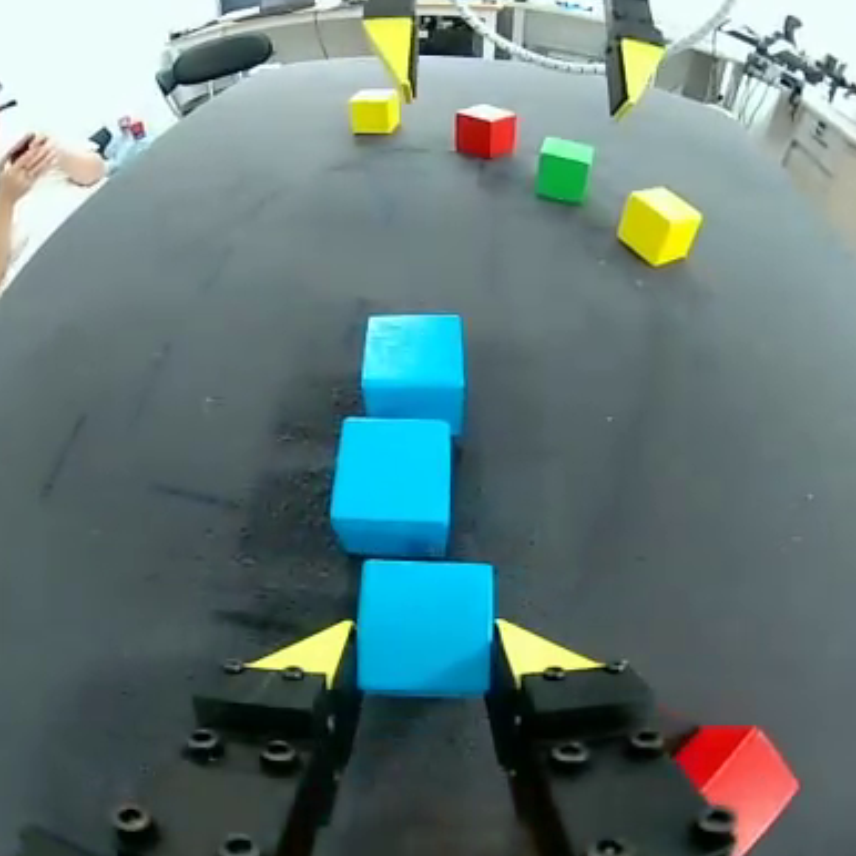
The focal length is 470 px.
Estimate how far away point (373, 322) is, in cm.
14.7
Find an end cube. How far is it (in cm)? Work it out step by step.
Pixel: (426, 619)
Edge pixels: (355, 627), (495, 631)
Size in the image = sqrt((495 - 355)^2 + (631 - 627)^2) = 140 px
Real size: about 3.2 cm
Distance from the camera = focal length * real size / size in the image = 470 * 3.2 / 140 = 10.7 cm
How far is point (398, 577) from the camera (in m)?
0.10
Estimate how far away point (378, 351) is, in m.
0.14
